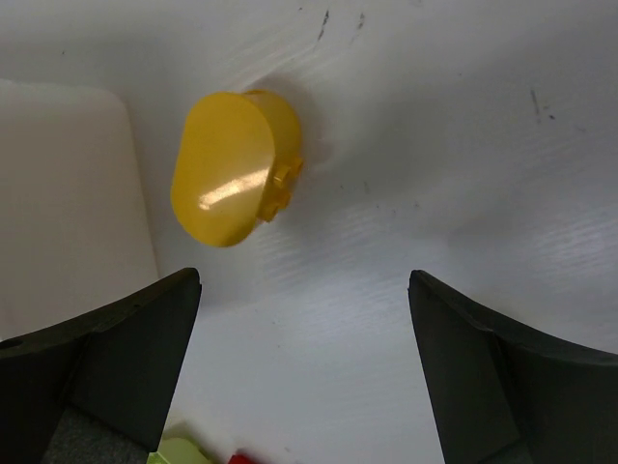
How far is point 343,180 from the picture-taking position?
0.166 metres

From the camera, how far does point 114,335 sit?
89 millimetres

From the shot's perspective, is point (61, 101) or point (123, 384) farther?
point (61, 101)

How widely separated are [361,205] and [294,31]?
7.6 cm

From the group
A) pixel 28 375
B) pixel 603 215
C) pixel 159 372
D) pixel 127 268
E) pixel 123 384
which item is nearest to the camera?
pixel 28 375

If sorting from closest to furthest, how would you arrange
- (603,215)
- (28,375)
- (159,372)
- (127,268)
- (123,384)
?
(28,375) → (123,384) → (159,372) → (603,215) → (127,268)

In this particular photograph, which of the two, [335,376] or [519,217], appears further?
[335,376]

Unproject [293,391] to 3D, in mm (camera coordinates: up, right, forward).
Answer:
(-94, -14, 218)

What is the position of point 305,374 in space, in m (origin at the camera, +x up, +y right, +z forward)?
(-0.081, -0.007, 0.210)

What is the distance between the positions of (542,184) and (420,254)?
5.5cm

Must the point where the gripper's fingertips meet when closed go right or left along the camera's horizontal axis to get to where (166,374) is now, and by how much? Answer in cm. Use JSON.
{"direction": "left", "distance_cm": 4.2}

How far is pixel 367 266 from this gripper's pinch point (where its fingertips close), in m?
0.040

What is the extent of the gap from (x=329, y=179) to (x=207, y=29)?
0.081 metres

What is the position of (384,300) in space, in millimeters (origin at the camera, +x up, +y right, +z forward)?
(-34, 32, 181)

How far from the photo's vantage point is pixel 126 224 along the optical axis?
185 mm

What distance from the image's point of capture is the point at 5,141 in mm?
124

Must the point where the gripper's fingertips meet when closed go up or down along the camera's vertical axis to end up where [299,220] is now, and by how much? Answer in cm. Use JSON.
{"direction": "up", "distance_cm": 2.3}

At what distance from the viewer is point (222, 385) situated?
0.231m

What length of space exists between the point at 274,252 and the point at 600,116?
0.468ft

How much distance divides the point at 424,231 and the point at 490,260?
0.030 meters

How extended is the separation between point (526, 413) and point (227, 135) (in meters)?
0.121

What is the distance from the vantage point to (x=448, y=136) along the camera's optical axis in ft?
0.486

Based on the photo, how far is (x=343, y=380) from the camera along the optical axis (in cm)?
20.5

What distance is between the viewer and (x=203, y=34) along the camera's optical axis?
159mm

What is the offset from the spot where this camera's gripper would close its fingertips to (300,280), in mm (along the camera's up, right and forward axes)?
(-7, -3, 40)

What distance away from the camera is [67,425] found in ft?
0.238

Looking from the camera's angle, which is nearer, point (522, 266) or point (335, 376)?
point (522, 266)
